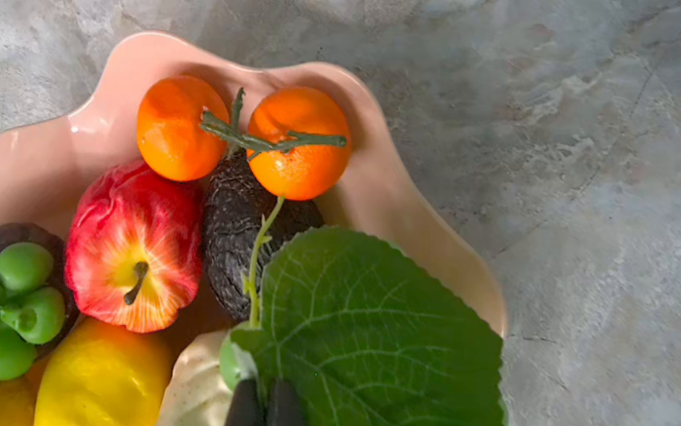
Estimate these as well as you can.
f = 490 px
The camera is separated from point 407,14 by 26.3cm.
The camera is separated from point 645,323 by 25.8cm.
The camera is separated from point 325,109 by 18.9cm.
The camera is separated from point 502,274 by 26.2cm.
The camera is separated from point 450,9 by 26.1cm.
The camera is separated from point 674,322 by 25.7cm.
